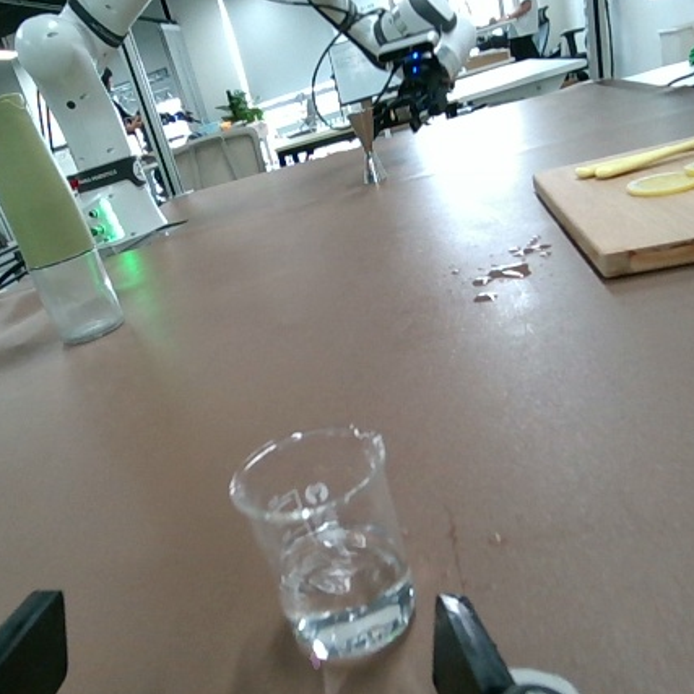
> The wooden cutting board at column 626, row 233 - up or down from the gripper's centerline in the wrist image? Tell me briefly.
Up, in the image.
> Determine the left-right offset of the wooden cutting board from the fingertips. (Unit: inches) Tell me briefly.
Maybe 9.5 inches to the right.
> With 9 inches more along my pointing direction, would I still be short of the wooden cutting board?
Yep
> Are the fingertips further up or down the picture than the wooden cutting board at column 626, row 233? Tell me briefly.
In the picture, the fingertips appear further down.
